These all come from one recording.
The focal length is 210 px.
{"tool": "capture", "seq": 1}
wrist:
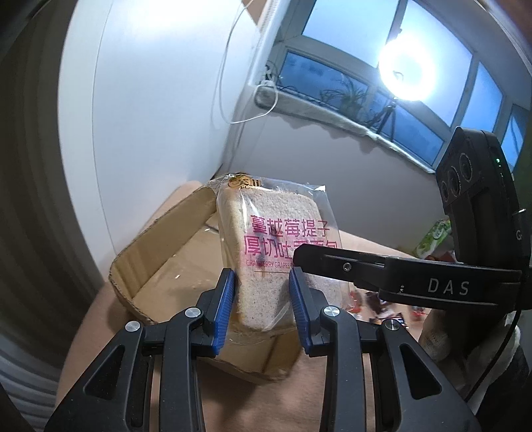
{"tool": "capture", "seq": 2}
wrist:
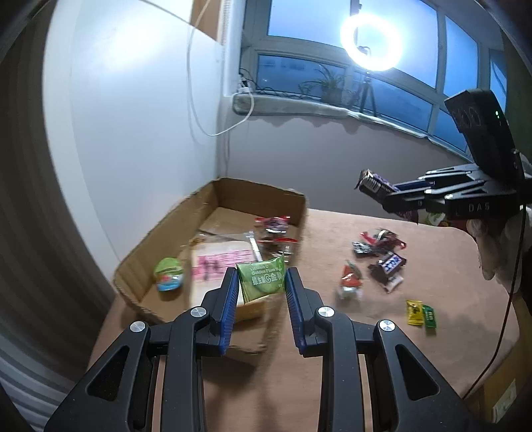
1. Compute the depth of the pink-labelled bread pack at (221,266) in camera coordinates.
24.0 cm
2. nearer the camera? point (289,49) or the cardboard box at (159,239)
the cardboard box at (159,239)
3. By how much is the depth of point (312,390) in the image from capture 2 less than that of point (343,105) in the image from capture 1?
96.1 cm
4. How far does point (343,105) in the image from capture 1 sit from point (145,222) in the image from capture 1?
133.8 cm
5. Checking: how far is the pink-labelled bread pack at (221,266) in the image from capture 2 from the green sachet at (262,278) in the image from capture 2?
12.8 cm
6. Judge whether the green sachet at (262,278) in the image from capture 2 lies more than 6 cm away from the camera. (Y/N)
Y
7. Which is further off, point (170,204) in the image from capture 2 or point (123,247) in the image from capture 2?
point (170,204) in the image from capture 2
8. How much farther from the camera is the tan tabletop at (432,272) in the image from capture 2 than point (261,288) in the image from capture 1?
18.7 cm
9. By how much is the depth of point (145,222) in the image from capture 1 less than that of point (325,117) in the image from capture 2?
37.9 cm
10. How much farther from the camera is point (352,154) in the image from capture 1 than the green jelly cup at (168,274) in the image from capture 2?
49.2 cm
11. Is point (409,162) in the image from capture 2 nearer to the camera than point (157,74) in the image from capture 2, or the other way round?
point (157,74) in the image from capture 2
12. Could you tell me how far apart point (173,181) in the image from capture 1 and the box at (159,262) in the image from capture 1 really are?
20.6 cm
